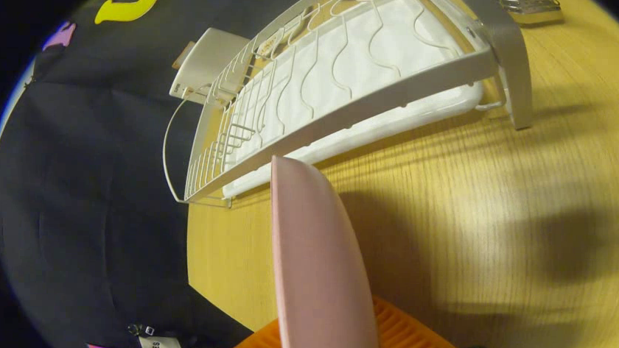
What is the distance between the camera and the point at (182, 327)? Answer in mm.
Looks like 743mm.
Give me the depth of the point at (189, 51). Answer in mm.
Maybe 461mm.
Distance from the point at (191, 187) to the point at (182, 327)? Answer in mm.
It comes to 924mm.
